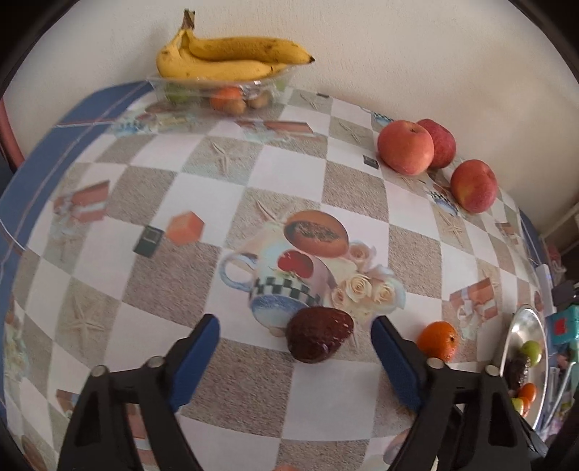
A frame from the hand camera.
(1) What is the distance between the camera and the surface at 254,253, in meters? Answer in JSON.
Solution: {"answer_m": 0.158}
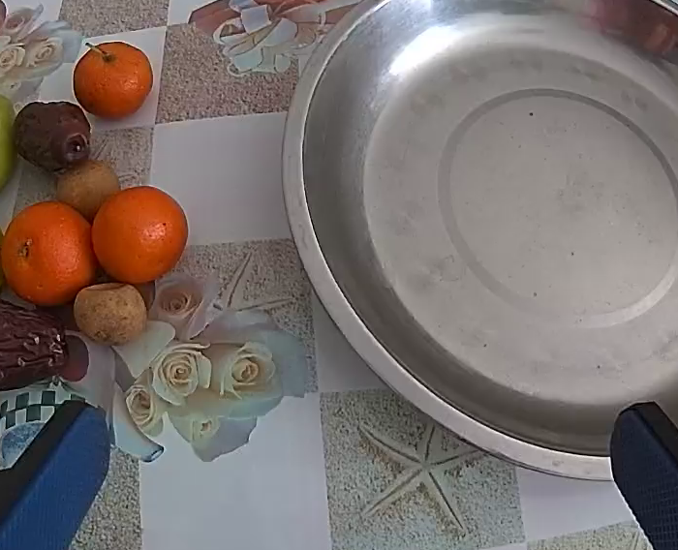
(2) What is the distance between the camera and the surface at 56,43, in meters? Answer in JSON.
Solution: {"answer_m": 0.270}
